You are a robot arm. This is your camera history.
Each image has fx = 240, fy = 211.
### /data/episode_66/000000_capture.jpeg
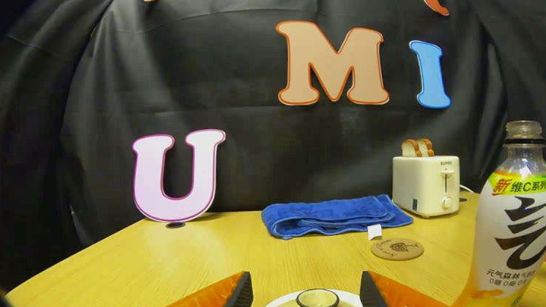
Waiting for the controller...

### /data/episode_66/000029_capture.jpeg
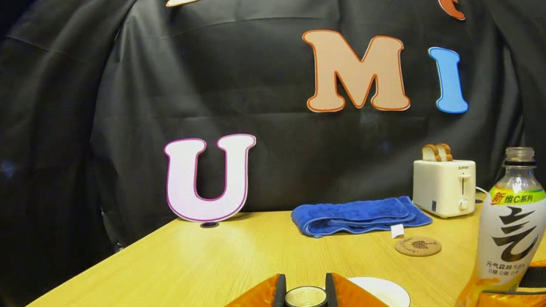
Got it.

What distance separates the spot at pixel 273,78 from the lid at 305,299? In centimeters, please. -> 64.1
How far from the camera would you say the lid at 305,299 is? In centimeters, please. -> 11.1
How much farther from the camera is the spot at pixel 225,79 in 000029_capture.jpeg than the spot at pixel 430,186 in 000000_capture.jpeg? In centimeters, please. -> 25.9
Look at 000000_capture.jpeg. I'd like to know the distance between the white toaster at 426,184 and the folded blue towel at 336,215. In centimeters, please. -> 21.2
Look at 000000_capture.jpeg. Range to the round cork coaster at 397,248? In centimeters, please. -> 28.0
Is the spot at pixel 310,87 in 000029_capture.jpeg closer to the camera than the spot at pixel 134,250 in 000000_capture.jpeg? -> no
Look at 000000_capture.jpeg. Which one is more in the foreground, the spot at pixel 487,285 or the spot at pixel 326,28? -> spot at pixel 487,285
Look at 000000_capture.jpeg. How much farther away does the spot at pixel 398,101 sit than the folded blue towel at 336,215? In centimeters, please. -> 16.9
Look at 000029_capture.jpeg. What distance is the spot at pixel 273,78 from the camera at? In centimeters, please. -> 65.3
